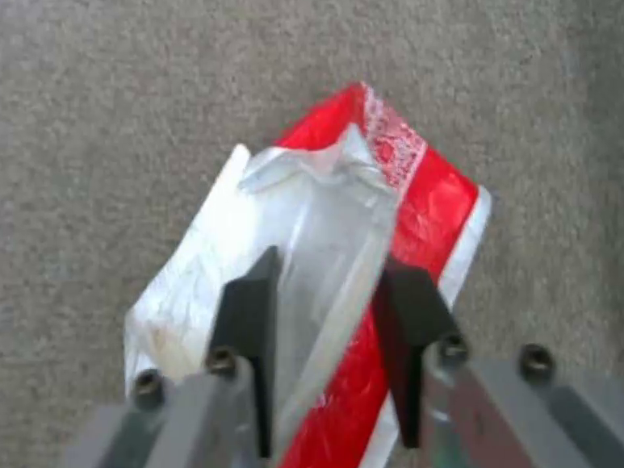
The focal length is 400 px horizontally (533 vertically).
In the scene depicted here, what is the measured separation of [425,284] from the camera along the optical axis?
0.110 meters

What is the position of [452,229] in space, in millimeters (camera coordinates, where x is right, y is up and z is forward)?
(55, 1, 159)

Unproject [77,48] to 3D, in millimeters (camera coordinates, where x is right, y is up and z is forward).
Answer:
(-96, 58, 158)

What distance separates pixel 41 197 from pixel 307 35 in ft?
0.389

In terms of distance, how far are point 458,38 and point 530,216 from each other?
0.216 feet

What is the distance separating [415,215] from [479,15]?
0.261 feet

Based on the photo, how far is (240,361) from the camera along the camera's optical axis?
8.9cm

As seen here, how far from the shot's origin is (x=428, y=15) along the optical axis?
178 mm

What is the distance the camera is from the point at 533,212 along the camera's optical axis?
0.173 meters

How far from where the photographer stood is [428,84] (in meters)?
0.174

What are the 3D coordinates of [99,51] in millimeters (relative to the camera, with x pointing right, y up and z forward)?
(-88, 57, 159)

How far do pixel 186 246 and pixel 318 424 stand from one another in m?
0.070

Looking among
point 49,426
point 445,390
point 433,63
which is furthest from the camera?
point 433,63

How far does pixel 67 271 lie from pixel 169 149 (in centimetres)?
5.2

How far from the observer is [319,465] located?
0.451 feet

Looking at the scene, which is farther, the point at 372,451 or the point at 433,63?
the point at 433,63

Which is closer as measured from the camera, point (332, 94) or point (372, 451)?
point (372, 451)

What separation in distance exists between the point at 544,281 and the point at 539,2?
0.313 feet

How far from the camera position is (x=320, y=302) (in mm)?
115

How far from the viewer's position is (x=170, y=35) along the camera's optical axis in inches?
6.41

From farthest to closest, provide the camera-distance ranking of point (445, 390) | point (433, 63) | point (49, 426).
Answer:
point (433, 63) > point (49, 426) > point (445, 390)

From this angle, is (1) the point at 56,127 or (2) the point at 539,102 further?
(2) the point at 539,102

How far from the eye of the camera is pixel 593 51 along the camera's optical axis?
0.607 feet
